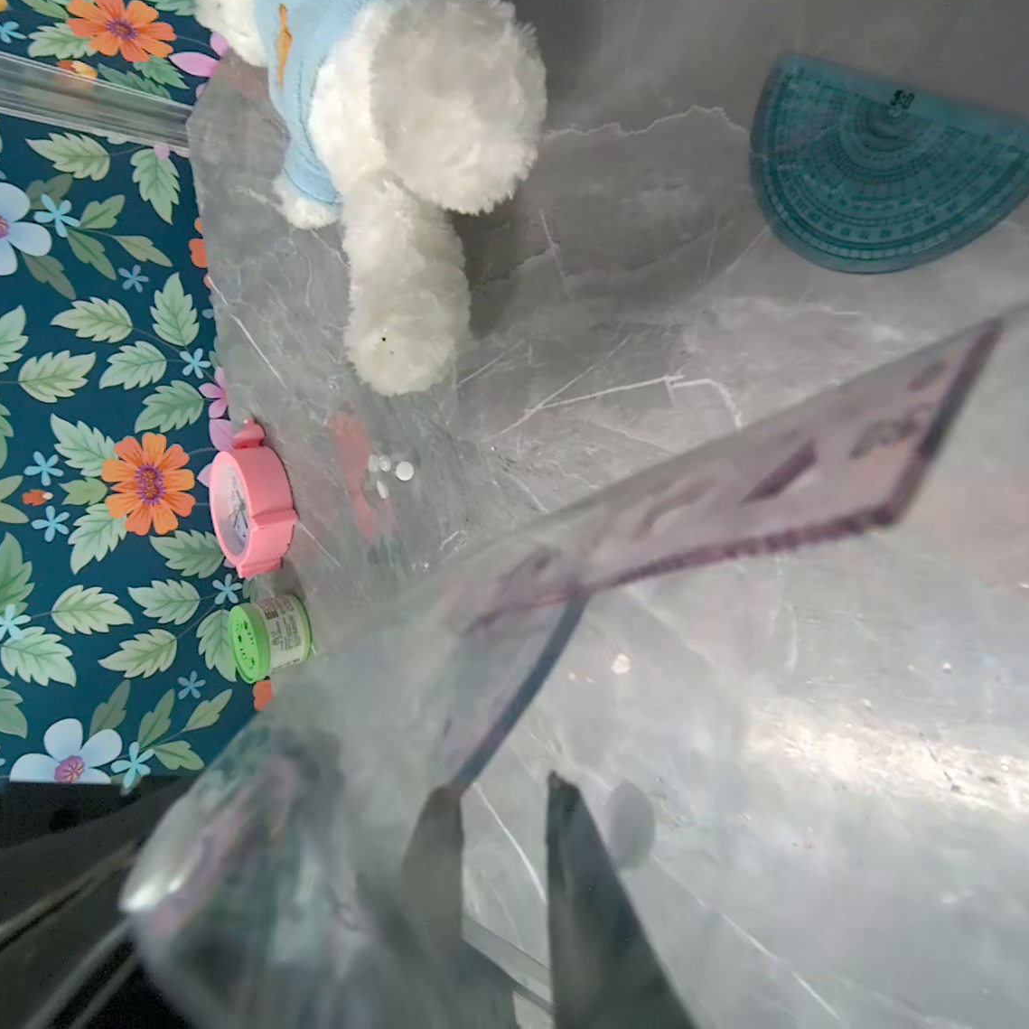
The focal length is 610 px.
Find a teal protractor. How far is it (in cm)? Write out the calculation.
Location: (889, 173)
Opposite edges: (753, 144), (1005, 216)
Apparent span = sqrt((1005 - 753)**2 + (216 - 144)**2) = 262 px
Physical span ~ 8.9 cm
Depth = focal length * physical span / apparent span = 610 * 8.9 / 262 = 20.7 cm
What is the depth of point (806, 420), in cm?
23.9
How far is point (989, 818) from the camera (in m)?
0.21
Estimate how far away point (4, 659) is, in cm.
58.2
